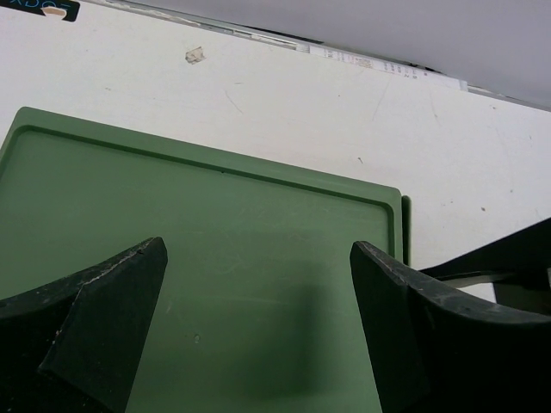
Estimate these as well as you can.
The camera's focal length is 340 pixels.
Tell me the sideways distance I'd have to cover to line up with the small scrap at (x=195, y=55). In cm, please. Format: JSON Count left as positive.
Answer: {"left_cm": 9.7}
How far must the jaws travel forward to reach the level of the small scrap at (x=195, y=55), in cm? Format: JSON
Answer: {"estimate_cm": 36.7}
